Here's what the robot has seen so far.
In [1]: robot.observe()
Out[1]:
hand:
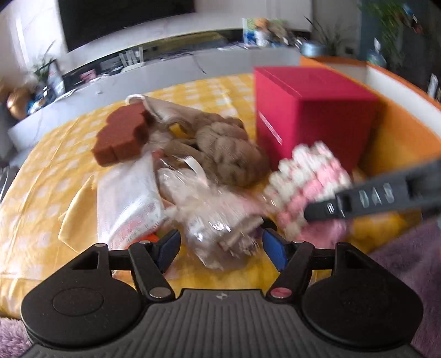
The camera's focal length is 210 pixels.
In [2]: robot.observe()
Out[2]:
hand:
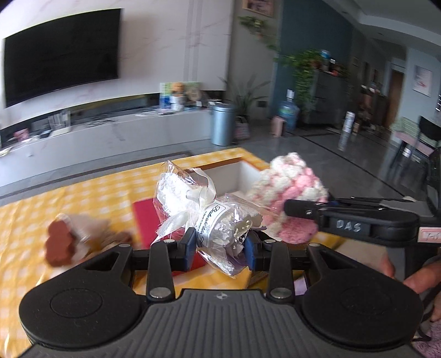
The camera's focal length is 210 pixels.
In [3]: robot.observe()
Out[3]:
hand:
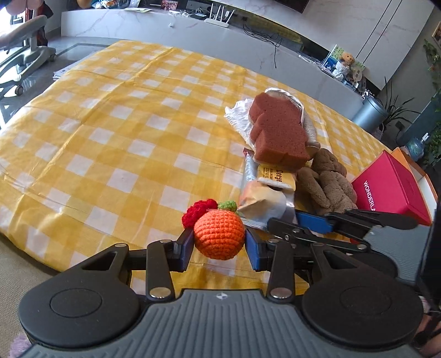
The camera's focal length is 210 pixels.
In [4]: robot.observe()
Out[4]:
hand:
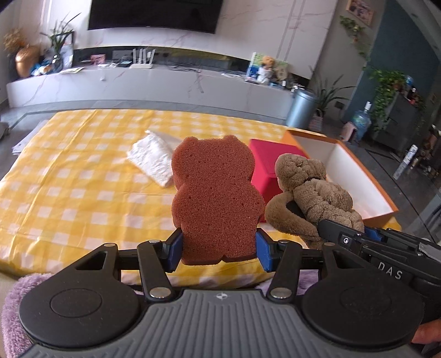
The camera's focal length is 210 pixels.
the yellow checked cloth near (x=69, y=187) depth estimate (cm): 34.4
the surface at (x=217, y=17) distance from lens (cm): 137.6
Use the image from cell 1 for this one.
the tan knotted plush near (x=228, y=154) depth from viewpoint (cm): 21.9
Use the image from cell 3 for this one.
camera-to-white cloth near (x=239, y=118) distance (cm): 30.4
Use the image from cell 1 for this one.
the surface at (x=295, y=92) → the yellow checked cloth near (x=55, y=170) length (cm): 45.1
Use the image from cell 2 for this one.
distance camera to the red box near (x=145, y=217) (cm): 34.3
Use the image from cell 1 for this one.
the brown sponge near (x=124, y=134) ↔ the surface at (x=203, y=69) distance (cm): 158.4
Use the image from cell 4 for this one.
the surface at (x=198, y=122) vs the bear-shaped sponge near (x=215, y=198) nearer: bear-shaped sponge near (x=215, y=198)
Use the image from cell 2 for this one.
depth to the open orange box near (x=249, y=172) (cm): 60.1
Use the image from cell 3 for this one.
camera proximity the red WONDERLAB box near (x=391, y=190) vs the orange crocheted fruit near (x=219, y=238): orange crocheted fruit
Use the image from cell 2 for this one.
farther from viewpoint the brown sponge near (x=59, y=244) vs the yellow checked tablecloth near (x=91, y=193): yellow checked tablecloth
